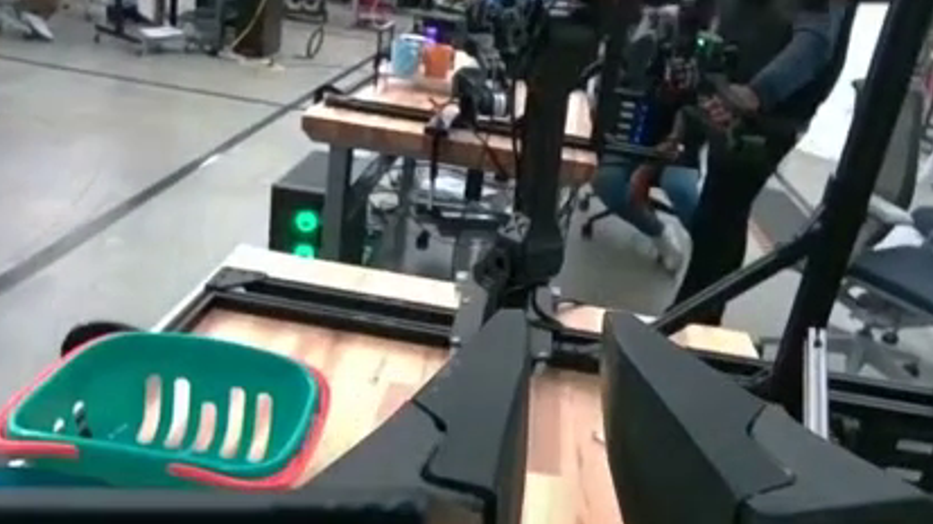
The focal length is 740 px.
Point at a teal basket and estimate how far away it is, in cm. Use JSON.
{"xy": [166, 409], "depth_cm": 68.9}
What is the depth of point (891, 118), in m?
0.788
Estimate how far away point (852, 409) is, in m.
0.916
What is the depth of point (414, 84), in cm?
231.0
